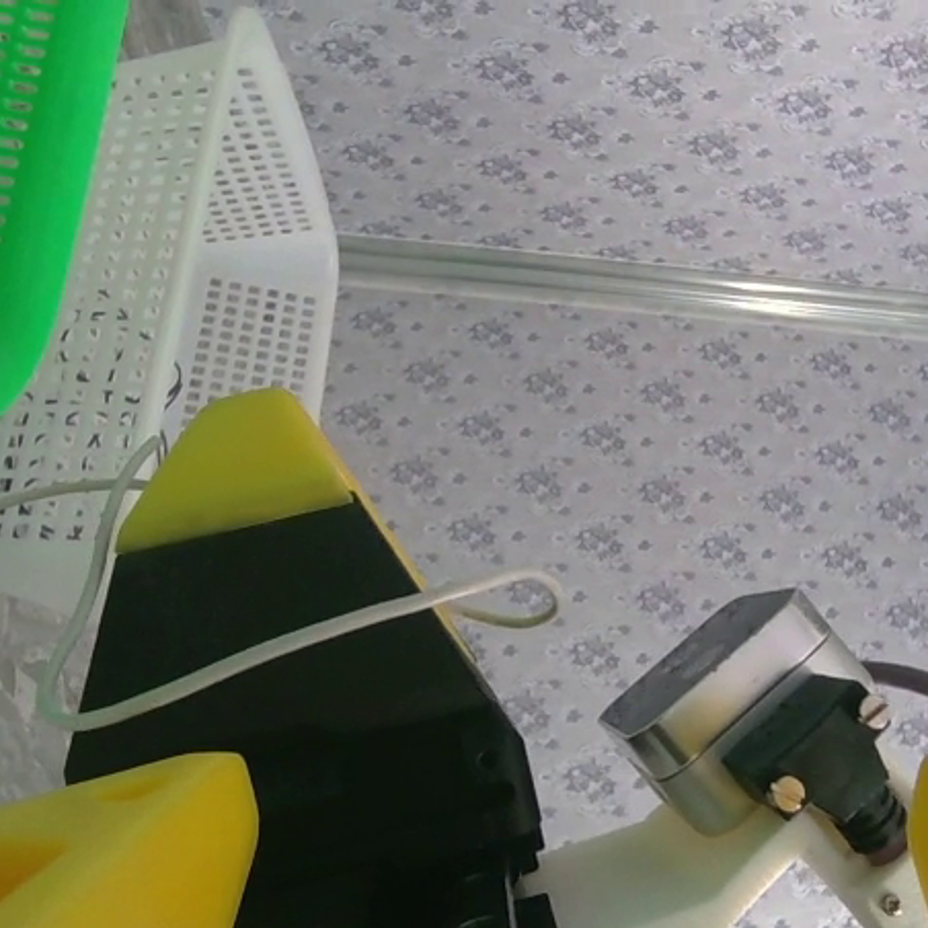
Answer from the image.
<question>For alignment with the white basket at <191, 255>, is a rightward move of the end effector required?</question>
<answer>No</answer>
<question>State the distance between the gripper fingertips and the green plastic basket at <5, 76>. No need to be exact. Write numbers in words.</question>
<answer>Thirteen inches</answer>
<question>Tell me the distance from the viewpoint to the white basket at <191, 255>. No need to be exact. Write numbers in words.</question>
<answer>Fourteen inches</answer>
